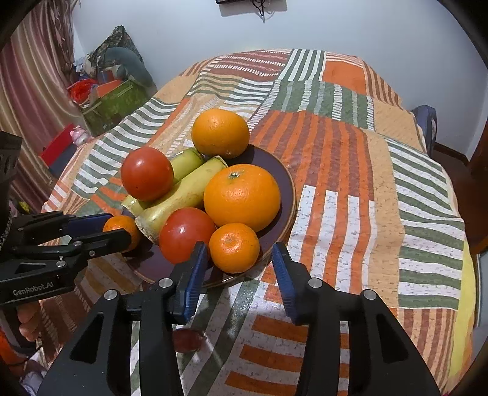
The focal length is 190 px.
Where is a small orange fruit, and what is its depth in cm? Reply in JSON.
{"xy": [234, 244], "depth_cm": 11.7}
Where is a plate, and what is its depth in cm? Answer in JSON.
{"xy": [146, 260], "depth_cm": 15.5}
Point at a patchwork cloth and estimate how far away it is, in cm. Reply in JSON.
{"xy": [378, 221], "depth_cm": 14.0}
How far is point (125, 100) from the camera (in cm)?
113.6
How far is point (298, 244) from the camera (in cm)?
15.1
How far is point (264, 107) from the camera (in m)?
0.315
